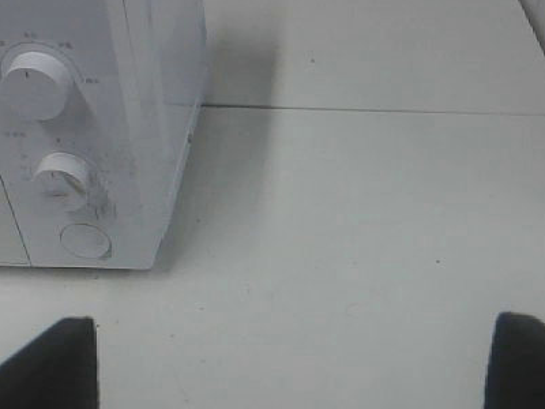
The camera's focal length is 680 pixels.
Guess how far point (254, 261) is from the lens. Maybe 54.8 cm.
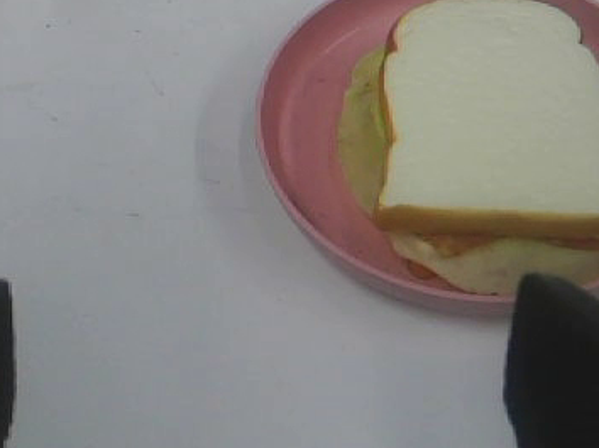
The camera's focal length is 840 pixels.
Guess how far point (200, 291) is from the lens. Maybe 39.8 cm.
